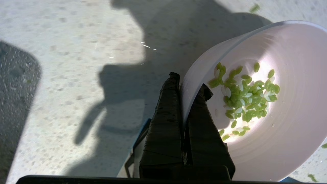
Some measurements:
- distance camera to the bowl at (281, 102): 16.1 cm.
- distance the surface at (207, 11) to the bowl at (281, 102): 11.3 cm.
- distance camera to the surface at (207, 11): 14.5 cm.
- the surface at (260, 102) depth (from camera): 16.0 cm.
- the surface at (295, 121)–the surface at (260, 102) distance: 3.7 cm.
